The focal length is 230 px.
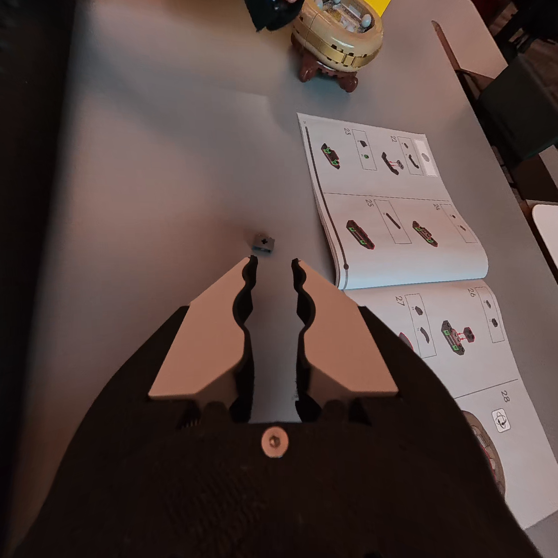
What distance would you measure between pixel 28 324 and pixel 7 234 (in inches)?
1.96

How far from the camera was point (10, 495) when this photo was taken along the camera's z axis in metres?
0.110

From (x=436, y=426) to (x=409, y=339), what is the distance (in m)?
0.160

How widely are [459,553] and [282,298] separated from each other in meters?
0.148

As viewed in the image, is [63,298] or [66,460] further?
[63,298]

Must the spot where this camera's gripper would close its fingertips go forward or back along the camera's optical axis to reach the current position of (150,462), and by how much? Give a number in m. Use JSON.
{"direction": "back", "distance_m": 0.106}

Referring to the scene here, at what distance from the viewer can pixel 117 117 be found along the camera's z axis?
0.187 meters

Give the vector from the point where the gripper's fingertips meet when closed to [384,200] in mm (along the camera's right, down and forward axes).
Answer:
(109, -67, 86)

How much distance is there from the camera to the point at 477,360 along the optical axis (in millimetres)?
212

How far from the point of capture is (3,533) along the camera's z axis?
106 mm

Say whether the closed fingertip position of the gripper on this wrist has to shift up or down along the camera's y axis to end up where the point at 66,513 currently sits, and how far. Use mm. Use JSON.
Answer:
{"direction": "down", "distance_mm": 57}

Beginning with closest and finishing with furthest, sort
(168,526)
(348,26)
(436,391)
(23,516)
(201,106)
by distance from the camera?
(168,526) → (436,391) → (23,516) → (201,106) → (348,26)

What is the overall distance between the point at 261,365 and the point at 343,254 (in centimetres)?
10.8

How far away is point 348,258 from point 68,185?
21.0cm

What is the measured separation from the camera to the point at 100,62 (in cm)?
19.8

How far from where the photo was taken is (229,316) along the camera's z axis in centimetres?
8.9

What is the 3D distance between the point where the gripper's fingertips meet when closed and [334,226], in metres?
0.079

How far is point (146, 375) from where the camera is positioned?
0.223 ft

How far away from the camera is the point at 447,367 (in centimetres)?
20.1

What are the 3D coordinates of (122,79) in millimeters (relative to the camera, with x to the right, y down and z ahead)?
(-133, -170, 199)

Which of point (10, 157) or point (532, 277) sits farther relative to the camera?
point (532, 277)

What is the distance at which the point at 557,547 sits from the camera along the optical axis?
0.179 m

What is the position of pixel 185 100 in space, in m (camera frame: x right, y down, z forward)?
(-0.084, -0.161, 0.211)

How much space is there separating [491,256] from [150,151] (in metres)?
0.359

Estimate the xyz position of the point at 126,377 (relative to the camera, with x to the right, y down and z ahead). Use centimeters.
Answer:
(-4.4, 2.8, 6.8)

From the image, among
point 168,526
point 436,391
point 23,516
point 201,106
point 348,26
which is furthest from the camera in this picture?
point 348,26

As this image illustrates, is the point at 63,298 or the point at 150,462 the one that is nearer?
the point at 150,462
